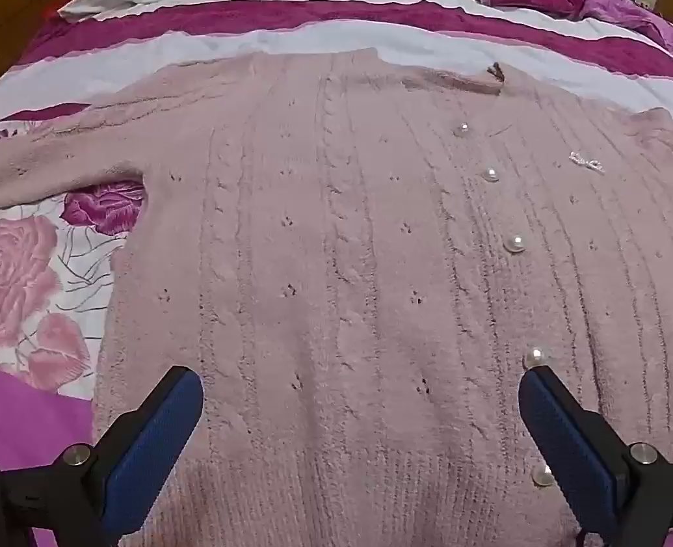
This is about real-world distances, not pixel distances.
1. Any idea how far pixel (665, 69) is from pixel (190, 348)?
That's roughly 31.5 inches.
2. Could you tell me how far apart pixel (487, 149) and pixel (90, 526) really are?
12.7 inches
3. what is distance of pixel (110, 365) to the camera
About 7.0 inches.
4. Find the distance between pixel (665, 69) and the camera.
Its depth is about 17.9 inches.
